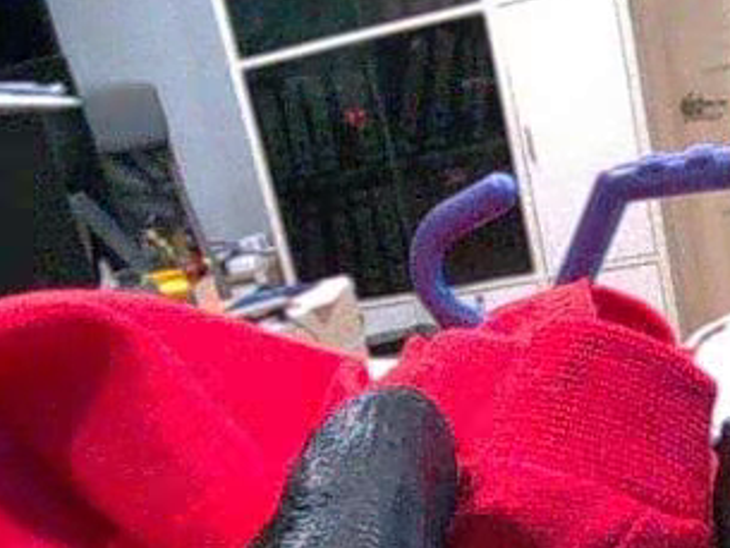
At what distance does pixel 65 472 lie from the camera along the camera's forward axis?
0.461ft

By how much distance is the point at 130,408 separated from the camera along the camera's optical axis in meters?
0.14

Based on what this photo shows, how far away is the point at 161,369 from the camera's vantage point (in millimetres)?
136

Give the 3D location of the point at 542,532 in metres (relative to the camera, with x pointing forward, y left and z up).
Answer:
(0.089, -0.017, -0.025)

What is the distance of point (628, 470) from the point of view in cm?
9.2

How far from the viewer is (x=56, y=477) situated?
14.1 cm

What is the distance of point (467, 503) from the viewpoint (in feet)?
0.30

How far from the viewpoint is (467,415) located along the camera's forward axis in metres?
0.11

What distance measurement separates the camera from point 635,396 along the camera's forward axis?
9.6 centimetres

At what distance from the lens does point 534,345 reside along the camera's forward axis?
0.338ft

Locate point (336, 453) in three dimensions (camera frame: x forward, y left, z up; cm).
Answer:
(7.9, 0.2, -1.5)

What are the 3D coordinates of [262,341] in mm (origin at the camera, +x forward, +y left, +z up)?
(154, 15, -11)
